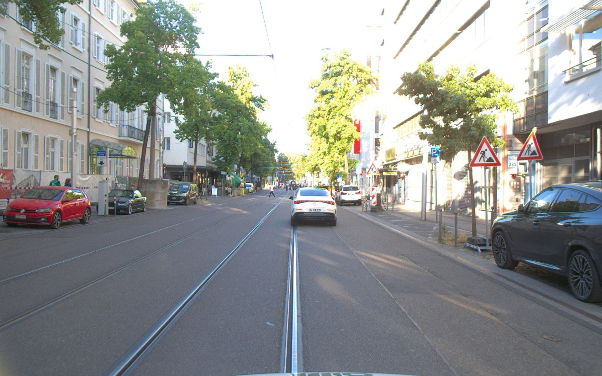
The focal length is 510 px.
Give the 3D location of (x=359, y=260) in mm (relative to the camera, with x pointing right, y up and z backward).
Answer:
(1134, -1513, -10665)

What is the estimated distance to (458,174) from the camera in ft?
97.1

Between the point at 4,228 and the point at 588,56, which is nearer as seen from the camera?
the point at 588,56

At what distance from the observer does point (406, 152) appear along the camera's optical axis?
40235 mm

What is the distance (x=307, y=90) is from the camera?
5166 cm

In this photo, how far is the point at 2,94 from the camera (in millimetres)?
24157

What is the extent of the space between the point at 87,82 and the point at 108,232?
2109cm

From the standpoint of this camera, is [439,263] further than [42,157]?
No

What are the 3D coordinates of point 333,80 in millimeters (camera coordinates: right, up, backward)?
(2702, 9918, -50158)

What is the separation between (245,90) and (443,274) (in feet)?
193

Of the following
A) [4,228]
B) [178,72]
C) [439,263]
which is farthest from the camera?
[178,72]

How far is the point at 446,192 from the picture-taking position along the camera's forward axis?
32.5m

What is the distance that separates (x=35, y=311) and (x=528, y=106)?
19.4 m

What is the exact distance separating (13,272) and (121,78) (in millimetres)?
25733

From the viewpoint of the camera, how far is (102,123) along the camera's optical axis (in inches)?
1443

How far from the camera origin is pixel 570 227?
25.6 feet

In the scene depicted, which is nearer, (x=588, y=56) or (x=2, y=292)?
(x=2, y=292)

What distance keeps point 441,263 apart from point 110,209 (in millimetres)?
20573

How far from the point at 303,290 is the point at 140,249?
6.04 m

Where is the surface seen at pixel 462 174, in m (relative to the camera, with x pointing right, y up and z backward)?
(9.03, 0.55, -29.32)

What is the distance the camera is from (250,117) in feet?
227

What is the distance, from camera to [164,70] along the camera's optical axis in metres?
29.7

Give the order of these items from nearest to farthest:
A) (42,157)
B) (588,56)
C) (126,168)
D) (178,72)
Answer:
(588,56) → (42,157) → (178,72) → (126,168)
